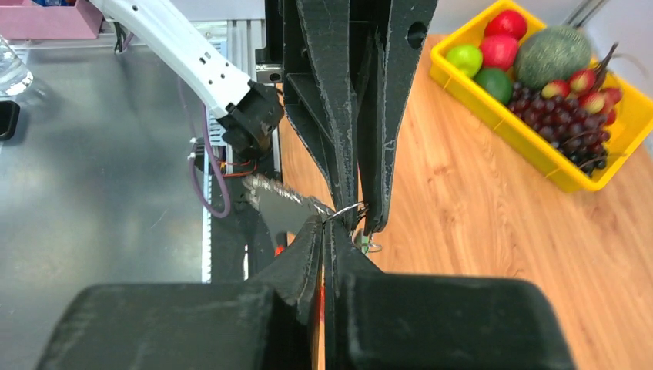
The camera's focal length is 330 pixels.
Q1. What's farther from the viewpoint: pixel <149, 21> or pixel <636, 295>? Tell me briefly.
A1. Pixel <636, 295>, by depth.

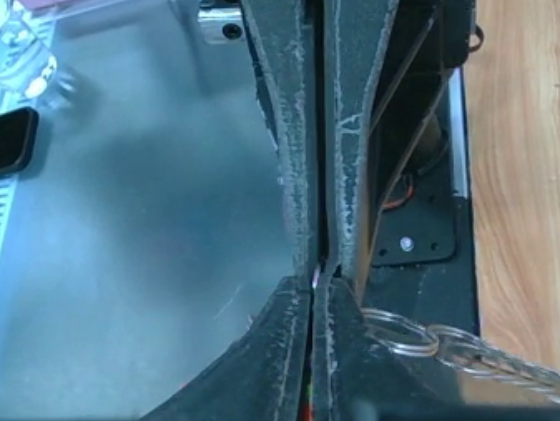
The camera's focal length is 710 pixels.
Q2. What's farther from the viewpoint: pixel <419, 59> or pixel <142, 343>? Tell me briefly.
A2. Pixel <142, 343>, by depth.

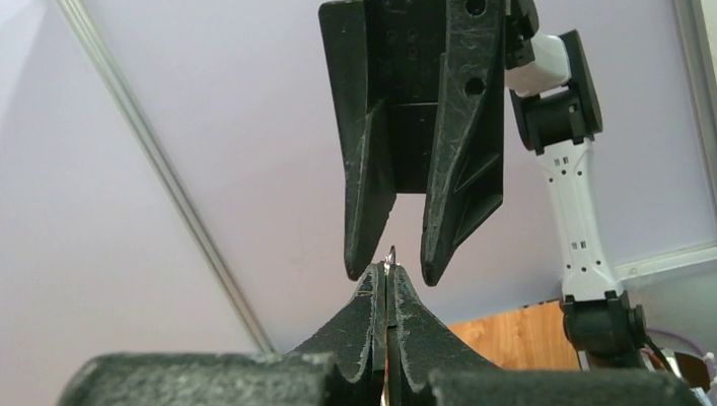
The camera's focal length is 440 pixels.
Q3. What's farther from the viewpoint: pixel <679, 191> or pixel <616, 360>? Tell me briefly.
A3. Pixel <679, 191>, by depth.

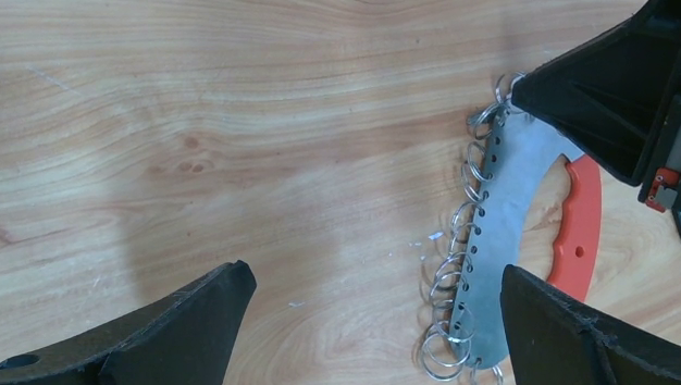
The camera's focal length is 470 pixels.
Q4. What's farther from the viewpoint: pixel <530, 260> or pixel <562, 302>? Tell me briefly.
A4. Pixel <530, 260>, by depth.

